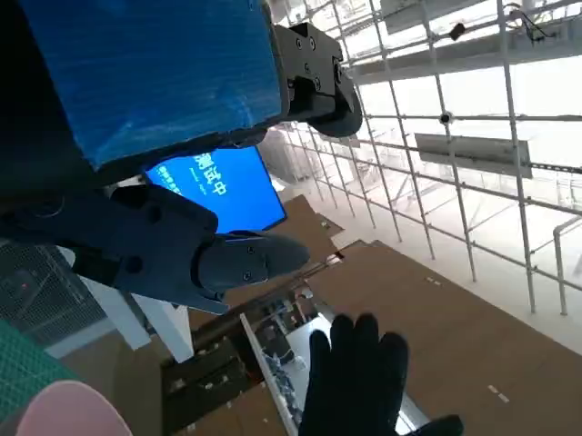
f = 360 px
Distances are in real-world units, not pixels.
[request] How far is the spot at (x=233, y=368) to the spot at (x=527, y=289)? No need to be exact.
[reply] 2.5 m
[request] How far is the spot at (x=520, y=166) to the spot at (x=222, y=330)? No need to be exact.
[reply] 2.9 m
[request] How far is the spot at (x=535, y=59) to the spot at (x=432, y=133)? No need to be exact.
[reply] 1.3 m
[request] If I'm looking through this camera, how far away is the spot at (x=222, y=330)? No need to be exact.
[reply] 3.4 m
